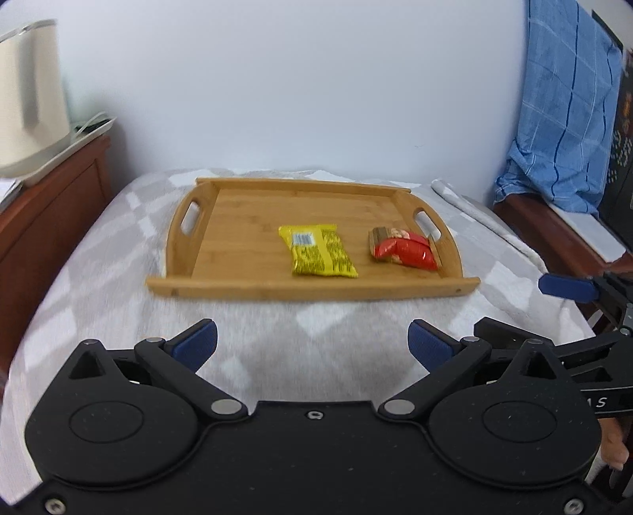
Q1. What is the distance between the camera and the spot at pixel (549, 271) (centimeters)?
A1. Close to 48.2 centimeters.

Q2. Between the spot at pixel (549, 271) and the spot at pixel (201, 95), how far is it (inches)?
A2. 32.5 inches

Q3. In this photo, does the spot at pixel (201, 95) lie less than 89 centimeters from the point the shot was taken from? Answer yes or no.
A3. yes

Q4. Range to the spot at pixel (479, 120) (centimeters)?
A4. About 59.5 centimeters from the camera.

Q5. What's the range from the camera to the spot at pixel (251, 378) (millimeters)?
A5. Maybe 234 millimeters.

